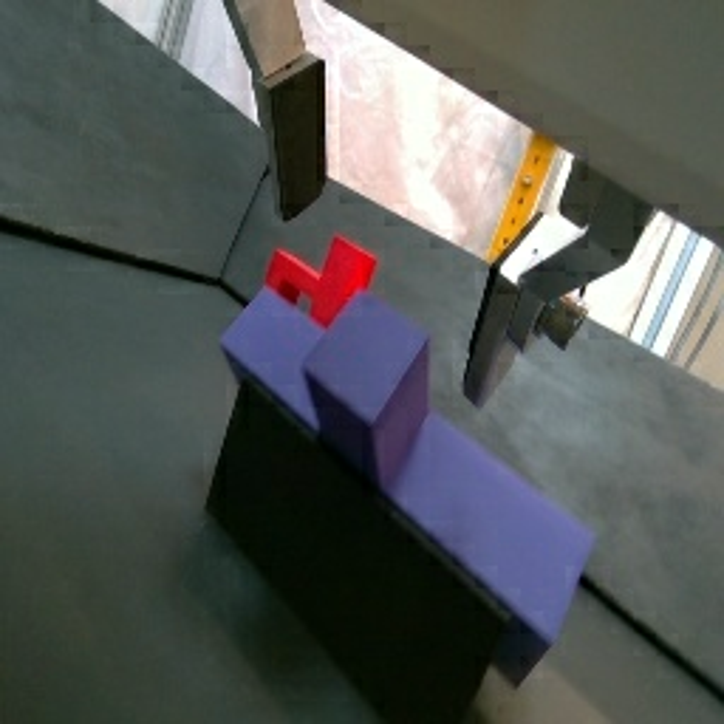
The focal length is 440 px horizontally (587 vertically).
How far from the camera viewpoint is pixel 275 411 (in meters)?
0.17

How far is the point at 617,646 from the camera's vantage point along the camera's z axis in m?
0.28

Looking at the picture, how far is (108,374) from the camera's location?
244 mm

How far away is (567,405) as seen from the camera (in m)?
0.39

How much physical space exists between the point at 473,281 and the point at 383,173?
232 millimetres

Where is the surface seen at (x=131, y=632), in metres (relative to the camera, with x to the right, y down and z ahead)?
(-0.066, 0.060, 0.131)

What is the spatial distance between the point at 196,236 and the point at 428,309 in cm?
26.5

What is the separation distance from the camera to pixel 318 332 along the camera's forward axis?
192 mm

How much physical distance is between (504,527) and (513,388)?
0.929ft

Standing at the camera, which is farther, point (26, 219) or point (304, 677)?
point (26, 219)

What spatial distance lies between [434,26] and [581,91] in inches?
1.00

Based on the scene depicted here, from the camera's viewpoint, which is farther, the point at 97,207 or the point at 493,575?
the point at 97,207

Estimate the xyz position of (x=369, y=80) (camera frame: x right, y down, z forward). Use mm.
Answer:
(24, -324, 668)

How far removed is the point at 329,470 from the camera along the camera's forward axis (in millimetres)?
162

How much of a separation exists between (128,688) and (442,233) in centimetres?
54.8

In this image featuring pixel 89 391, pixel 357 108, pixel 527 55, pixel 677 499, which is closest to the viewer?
pixel 527 55

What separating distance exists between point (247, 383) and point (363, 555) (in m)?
0.07

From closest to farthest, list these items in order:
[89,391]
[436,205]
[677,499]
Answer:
[89,391] → [677,499] → [436,205]

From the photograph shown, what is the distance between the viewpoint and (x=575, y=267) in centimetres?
9.4

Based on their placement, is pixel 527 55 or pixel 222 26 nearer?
pixel 527 55

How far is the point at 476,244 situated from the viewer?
57.4cm

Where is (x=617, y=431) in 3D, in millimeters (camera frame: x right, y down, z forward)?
(227, 43, 378)

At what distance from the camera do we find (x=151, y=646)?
130 mm
